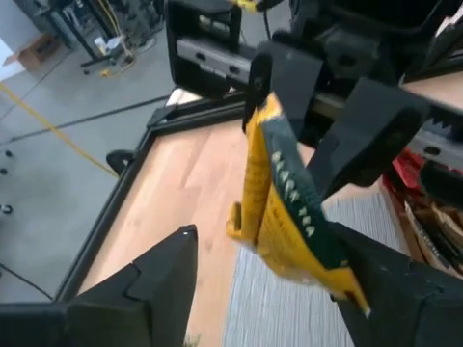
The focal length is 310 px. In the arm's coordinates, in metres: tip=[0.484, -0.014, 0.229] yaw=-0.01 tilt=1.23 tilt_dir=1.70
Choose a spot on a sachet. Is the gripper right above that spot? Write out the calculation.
Sachet: pixel (288, 208)
Going straight down, the gripper lands at: (257, 230)
Offset right in the picture ≈ 0.014 m
Offset up in the picture ≈ -0.014 m (measured in the arm's xy plane; from this camera angle, the point appears above the landing spot)
Picture right, in the arm's axes = (cos(yaw), sin(yaw)) = (cos(-0.01), sin(-0.01)) = (1.000, -0.010)
Picture up, in the arm's axes = (-sin(yaw), cos(yaw)) = (0.010, 1.000)
Move = offset right × picture right + offset up × picture up = 0.014 × (1.000, -0.010) + (-0.014) × (0.010, 1.000) = (0.014, -0.014) m
Target = tip + move = (0.484, -0.014) + (0.014, -0.014) = (0.498, -0.028) m
Length of the move = √(0.014² + (-0.014)²) = 0.01980 m
Lined up (within 0.02 m)? 0.01980 < 0.02, so yes
